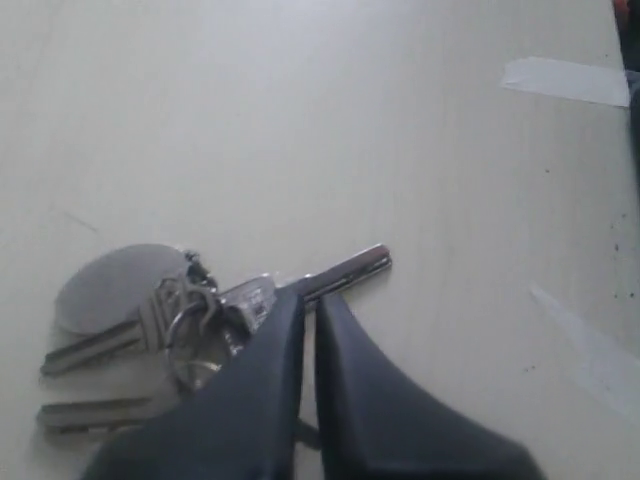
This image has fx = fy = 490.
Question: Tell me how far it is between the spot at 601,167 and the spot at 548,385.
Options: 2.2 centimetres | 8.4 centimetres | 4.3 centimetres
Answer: 8.4 centimetres

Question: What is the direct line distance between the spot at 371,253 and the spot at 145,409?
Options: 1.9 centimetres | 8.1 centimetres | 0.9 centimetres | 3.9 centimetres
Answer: 8.1 centimetres

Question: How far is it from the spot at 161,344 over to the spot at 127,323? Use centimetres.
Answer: 1.3 centimetres

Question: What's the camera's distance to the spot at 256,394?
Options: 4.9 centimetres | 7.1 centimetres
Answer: 7.1 centimetres

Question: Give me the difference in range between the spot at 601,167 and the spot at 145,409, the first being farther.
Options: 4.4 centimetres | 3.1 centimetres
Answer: 4.4 centimetres

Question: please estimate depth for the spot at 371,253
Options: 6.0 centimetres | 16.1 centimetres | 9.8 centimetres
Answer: 16.1 centimetres

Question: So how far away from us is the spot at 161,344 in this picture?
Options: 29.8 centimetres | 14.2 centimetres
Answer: 14.2 centimetres

